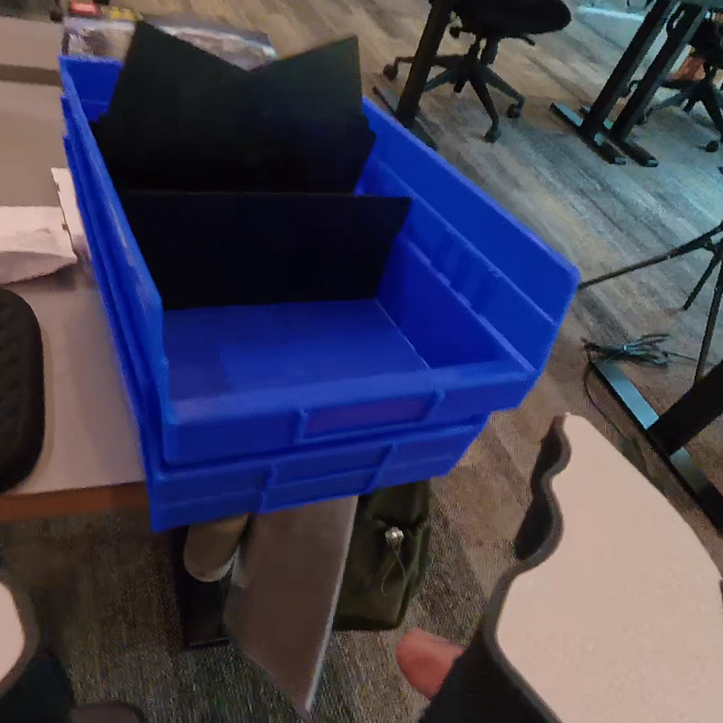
the surface at x=554, y=68 camera range: 403.0 centimetres
distance the surface at x=417, y=452 to the surface at x=407, y=466: 1.3 centimetres
the surface at x=208, y=202 depth estimate: 34.0 centimetres
measured depth of the surface at x=407, y=466: 35.7 centimetres
